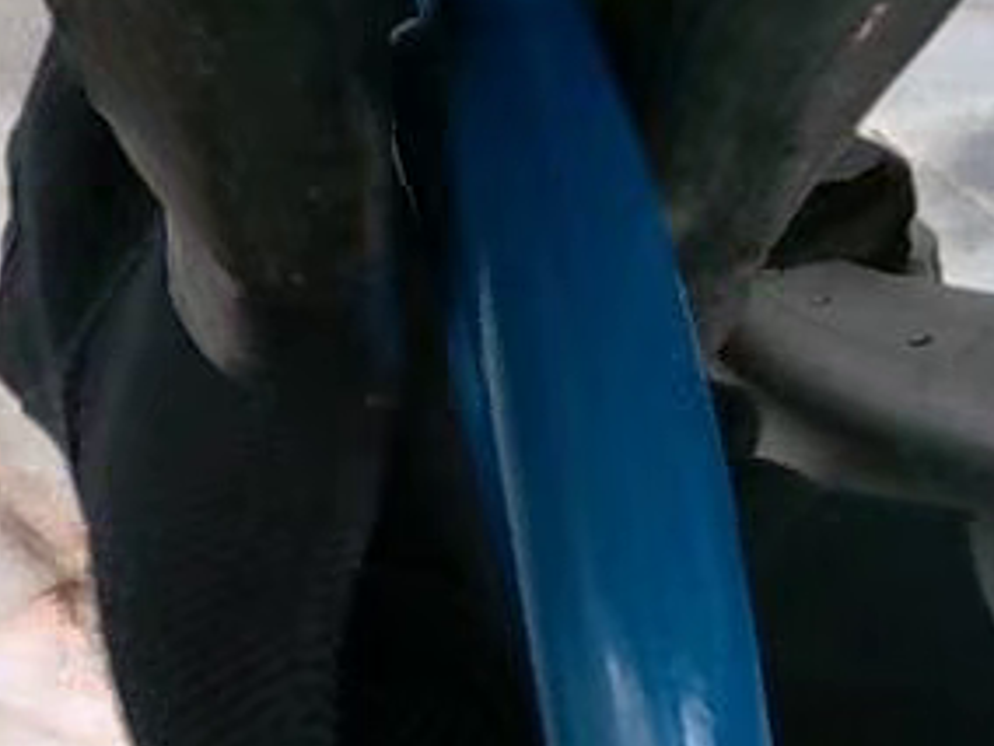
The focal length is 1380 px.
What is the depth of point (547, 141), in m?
0.07
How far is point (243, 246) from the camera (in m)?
0.07
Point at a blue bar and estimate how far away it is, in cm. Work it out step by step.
Position in the image: (582, 502)
Edges: (487, 498), (724, 450)
Apparent size = sqrt((724 - 487)^2 + (498 - 450)^2) = 242 px
Actual size ≈ 1.1 cm
Distance from the camera = focal length * actual size / apparent size = 1380 * 1.1 / 242 = 6.3 cm
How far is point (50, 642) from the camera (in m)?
0.95
